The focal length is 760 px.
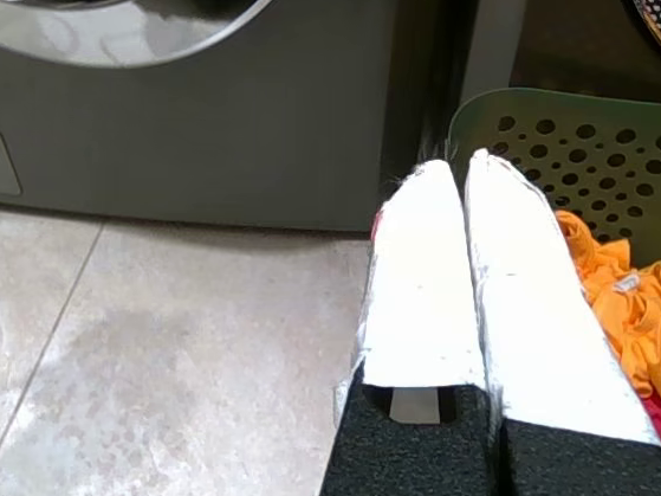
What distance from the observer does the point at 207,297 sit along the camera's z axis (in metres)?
0.922

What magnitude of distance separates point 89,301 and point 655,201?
641mm

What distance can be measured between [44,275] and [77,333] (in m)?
0.099

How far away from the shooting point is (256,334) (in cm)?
89.0

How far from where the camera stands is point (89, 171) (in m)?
0.915

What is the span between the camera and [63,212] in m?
0.999

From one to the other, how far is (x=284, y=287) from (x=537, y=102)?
1.270ft

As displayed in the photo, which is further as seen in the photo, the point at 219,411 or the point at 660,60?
the point at 219,411

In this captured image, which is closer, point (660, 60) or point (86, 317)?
point (660, 60)

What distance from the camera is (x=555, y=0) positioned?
2.179ft

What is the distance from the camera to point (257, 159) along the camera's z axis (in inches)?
34.58

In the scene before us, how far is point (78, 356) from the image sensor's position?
86.7cm

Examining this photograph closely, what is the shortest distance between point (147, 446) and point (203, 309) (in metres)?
0.175

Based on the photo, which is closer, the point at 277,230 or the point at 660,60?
the point at 660,60

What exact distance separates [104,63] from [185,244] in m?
0.273

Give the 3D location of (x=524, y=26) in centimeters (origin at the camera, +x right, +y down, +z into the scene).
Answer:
(18.2, -20.8, 69.5)

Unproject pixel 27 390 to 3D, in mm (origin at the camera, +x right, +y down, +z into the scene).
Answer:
(-316, 148, 840)

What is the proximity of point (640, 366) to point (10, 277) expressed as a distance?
2.331 ft

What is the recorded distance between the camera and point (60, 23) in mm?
745

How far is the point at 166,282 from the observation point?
0.937 meters

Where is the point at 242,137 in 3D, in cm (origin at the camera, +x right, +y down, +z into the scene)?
(-9.5, -12.3, 85.4)
